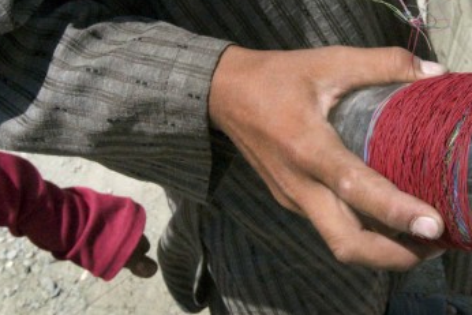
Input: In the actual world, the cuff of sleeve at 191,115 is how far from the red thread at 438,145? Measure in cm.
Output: 14 centimeters.
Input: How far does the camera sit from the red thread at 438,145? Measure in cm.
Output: 56 centimeters.
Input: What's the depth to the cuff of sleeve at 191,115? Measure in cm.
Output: 61 centimeters.
